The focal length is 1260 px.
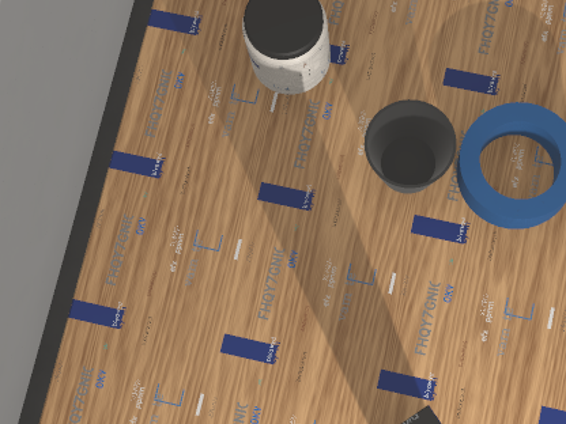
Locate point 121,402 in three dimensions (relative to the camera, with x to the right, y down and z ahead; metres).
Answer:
(-0.154, 0.183, 1.207)

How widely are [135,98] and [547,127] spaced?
0.41m

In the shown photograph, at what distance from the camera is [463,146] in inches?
46.71

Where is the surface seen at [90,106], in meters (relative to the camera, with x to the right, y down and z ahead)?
(-0.287, -0.157, 1.870)

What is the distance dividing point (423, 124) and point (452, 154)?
0.06 metres

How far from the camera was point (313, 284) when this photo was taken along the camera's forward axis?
3.995ft

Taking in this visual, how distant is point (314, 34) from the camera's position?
114.9 centimetres

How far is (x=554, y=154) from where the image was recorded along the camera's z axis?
1205mm

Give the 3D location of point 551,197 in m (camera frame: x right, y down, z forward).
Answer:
(0.251, -0.013, 1.170)

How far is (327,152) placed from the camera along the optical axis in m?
1.24

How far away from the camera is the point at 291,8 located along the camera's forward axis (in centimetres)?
115.6

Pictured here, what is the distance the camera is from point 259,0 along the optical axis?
3.805ft

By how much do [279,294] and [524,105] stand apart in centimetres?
29.6

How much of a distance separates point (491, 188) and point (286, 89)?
225mm

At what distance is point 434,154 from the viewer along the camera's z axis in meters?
1.23

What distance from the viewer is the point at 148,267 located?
1233mm

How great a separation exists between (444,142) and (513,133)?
85 mm
